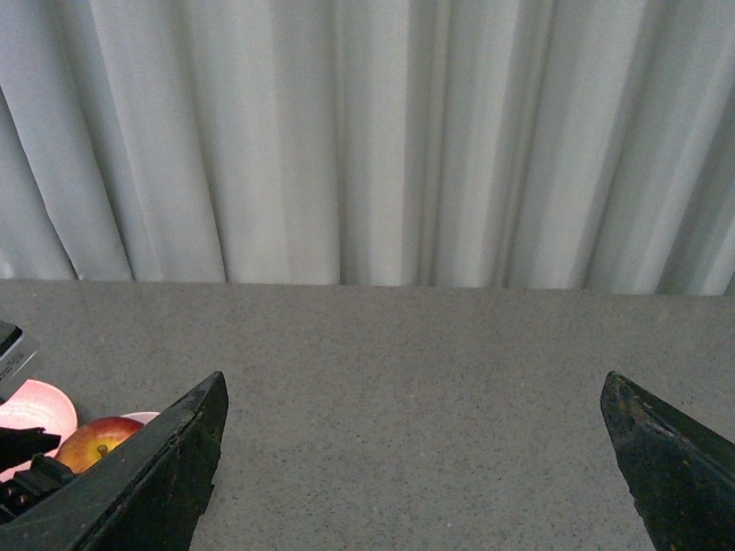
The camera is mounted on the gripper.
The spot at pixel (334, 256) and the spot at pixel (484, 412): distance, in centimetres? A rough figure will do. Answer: 32 centimetres
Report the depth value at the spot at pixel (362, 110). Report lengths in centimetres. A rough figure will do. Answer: 58 centimetres
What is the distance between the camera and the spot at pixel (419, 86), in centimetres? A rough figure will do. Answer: 57 centimetres
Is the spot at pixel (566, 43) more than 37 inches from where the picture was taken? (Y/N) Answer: N
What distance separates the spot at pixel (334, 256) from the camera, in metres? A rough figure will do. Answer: 0.68 metres
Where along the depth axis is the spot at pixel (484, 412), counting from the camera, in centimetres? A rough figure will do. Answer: 48 centimetres
